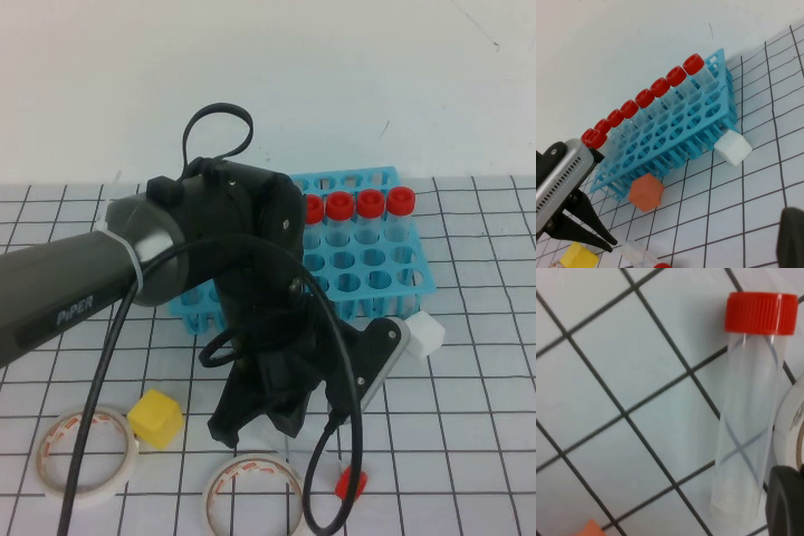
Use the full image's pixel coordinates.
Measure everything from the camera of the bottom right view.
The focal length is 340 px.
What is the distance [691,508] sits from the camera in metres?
0.19

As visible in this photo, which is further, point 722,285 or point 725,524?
point 725,524

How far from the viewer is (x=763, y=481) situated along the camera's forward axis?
183mm

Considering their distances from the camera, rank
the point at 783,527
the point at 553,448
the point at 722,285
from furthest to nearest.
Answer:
1. the point at 553,448
2. the point at 722,285
3. the point at 783,527

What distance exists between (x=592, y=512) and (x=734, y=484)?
0.259 ft

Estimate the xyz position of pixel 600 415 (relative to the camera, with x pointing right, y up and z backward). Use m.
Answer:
(-0.036, -0.007, -0.176)

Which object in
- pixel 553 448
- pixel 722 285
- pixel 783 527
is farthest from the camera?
pixel 553 448

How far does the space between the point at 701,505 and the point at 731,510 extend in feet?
0.05

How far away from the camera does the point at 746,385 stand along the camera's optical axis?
0.16 metres

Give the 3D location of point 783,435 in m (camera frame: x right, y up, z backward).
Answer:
(0.055, -0.016, -0.167)

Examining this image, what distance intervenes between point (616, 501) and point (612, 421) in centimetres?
4.6

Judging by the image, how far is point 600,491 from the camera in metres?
0.18

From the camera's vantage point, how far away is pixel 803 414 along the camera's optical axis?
16.1 cm

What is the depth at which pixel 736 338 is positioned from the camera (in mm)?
155

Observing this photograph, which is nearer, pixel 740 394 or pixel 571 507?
pixel 740 394

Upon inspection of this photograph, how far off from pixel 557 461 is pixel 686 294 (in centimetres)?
10.9

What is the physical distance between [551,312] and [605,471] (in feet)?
0.28

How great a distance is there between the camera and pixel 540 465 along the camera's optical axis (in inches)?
7.20

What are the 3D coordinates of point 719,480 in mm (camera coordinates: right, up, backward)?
(26, -41, -179)

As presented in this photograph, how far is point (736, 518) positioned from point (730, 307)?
112 millimetres

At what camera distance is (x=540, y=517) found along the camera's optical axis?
18.8 cm

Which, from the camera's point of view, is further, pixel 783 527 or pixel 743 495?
pixel 743 495

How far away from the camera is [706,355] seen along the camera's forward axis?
6.60 inches
